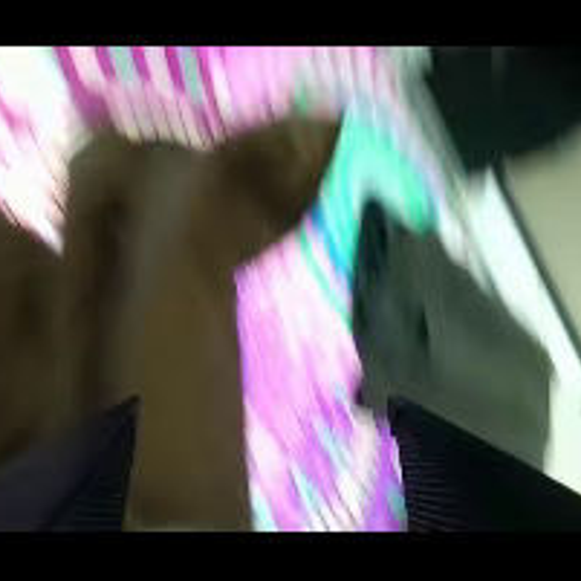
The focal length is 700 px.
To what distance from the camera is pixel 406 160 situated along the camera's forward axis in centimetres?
81.1

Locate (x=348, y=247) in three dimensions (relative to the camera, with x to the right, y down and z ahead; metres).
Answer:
(0.055, -0.042, 0.669)

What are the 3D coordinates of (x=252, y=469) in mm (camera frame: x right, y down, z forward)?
(-27, 130, 501)

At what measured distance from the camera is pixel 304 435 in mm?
553

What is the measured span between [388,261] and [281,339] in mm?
188

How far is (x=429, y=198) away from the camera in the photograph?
81.6 centimetres

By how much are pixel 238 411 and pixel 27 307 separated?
15.7cm

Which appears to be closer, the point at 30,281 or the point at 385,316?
the point at 30,281

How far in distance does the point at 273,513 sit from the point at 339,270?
0.239m

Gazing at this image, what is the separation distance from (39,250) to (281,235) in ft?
0.796

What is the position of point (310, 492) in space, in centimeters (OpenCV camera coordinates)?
(1.6, 15.6, 53.4)

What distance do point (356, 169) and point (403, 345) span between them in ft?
0.631

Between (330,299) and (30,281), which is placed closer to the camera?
(30,281)

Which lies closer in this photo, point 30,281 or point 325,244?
point 30,281

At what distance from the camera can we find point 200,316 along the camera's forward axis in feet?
1.536

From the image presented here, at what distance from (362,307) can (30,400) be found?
0.352m

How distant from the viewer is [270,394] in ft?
1.766

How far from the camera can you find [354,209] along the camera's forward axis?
699 millimetres

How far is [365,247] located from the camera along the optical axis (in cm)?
68.9

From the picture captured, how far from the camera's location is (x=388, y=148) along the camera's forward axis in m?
0.792

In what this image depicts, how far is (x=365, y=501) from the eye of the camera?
1.875ft
